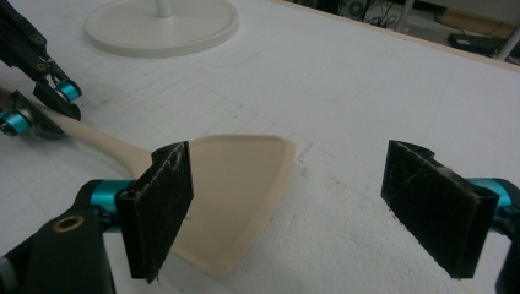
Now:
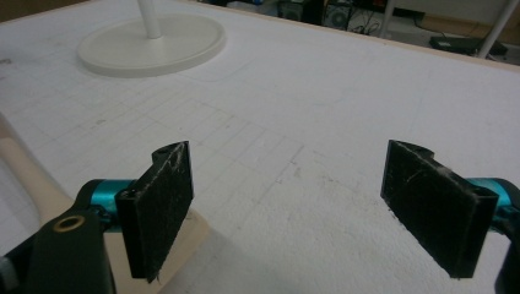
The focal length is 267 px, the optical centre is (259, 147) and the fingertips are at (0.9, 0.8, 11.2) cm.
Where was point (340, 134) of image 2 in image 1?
[351, 133]
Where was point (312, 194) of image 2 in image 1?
[318, 196]
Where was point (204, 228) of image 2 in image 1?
[205, 226]
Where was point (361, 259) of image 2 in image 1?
[364, 270]
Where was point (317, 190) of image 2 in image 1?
[323, 192]
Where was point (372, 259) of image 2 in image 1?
[376, 271]
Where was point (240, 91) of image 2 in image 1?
[251, 80]
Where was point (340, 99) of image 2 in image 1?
[354, 96]
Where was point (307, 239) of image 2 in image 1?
[309, 244]
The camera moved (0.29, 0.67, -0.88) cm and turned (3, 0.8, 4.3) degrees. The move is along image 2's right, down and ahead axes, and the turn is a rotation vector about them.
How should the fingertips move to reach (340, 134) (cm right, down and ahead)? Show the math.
Same point in image 1: (351, 133)
Lens distortion: small
Without the rotation = (351, 133) rotated by (-3, -0.8, -4.3) degrees = (346, 140)
Disparity in x = 346 - 340 = 6 px, too small to triangulate
Depth by eye ≈ 23.9 cm
Right of the camera = (x - centre x) × depth / focal length = (340 - 259) × 23.9 / 267 = 7.3 cm
Down from the camera = (y - centre y) × depth / focal length = (134 - 147) × 23.9 / 267 = -1.2 cm
Offset = (right, down, depth) - fingertips = (7.3, -1.2, 23.9) - (0.9, 0.8, 11.2) = (6.4, -2.0, 12.7) cm
Is that point where the fingertips would close? no
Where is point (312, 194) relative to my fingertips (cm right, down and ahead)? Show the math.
Same point in image 1: (318, 196)
Lens distortion: small
Without the rotation = (318, 196) rotated by (-3, -0.8, -4.3) degrees = (319, 206)
Disparity in y = 206 - 194 = 12 px
Pixels from centre = 206 - 147 = 59 px
Depth = (focal length × move down - pixels from centre × move ahead) / disparity = (267 × 0.67 - 59 × (-0.88)) / 12 = (178.89 - (-51.92)) / 12 = 230.81 / 12 = 19.2 cm
Right of the camera = (x - centre x) × depth / focal length = (312 - 259) × 19.2 / 267 = 3.8 cm
Down from the camera = (y - centre y) × depth / focal length = (194 - 147) × 19.2 / 267 = 3.4 cm
Offset = (right, down, depth) - fingertips = (3.8, 3.4, 19.2) - (0.9, 0.8, 11.2) = (2.9, 2.6, 8.0) cm
Is that point where the fingertips would close? no
